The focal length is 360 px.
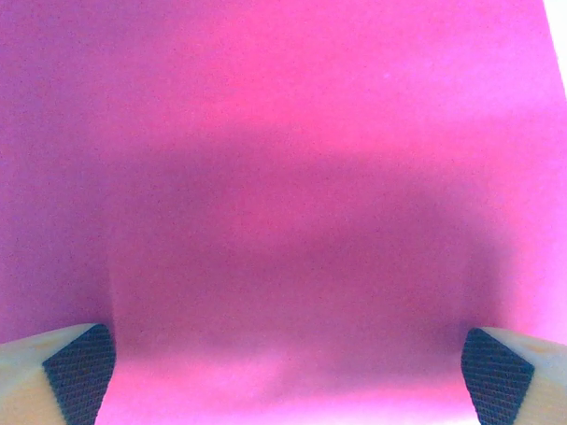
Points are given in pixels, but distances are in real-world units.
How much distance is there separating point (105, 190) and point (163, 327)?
3.8 centimetres

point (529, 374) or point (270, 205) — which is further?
point (270, 205)

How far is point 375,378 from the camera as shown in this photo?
0.098 meters

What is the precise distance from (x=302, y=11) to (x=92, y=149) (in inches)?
2.35

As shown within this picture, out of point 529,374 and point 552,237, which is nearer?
point 529,374

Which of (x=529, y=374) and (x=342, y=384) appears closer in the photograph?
(x=529, y=374)

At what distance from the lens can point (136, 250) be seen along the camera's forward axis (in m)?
0.091

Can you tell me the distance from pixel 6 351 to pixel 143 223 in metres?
0.038

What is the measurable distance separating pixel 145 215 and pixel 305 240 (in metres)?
0.040

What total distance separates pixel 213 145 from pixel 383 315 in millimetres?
61

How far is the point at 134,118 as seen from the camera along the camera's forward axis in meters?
0.086

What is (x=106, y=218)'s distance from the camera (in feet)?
0.294

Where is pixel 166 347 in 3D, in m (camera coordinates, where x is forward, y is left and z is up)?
(0.095, 0.031, -0.036)

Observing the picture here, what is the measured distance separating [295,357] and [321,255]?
0.029 meters

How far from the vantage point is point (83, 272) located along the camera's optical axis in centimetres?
9.2

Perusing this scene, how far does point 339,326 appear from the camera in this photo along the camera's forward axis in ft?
0.312

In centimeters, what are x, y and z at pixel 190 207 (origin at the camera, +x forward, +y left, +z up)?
(9.0, 2.3, 0.1)

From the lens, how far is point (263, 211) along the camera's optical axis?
90 millimetres

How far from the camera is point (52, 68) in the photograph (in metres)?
0.084

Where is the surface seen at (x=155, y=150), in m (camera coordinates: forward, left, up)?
(0.087, 0.031, 0.015)

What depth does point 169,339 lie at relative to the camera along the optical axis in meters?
0.095
